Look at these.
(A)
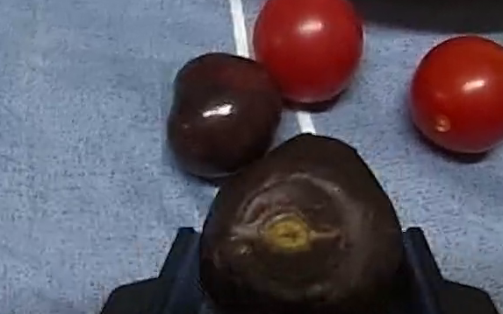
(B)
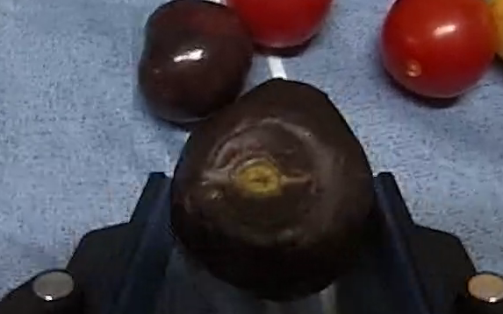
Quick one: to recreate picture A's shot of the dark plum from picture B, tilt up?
yes
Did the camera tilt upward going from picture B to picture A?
yes
